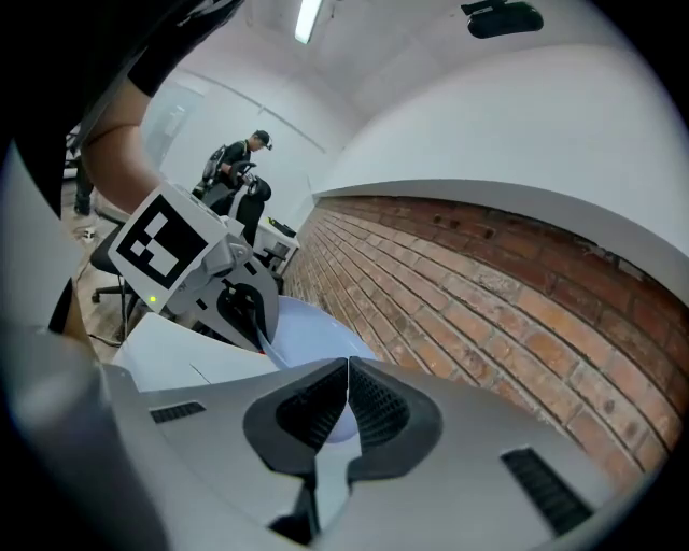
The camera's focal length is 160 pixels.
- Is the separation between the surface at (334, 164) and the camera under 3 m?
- Yes.
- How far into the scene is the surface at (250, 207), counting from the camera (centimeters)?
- 117.6 cm.
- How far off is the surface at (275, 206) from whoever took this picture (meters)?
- 2.532 m.
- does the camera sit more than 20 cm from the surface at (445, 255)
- Yes.
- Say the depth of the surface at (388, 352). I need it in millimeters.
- 474 mm.
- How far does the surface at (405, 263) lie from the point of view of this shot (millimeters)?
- 588 mm.
